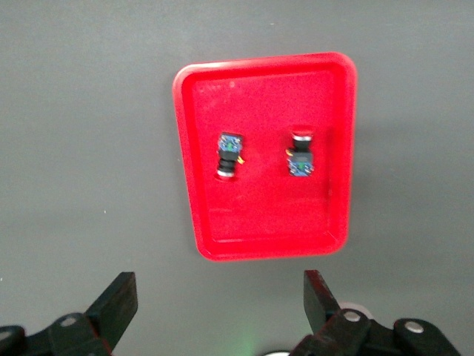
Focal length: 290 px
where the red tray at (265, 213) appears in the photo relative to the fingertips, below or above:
Above.
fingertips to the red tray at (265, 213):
35.3 cm.
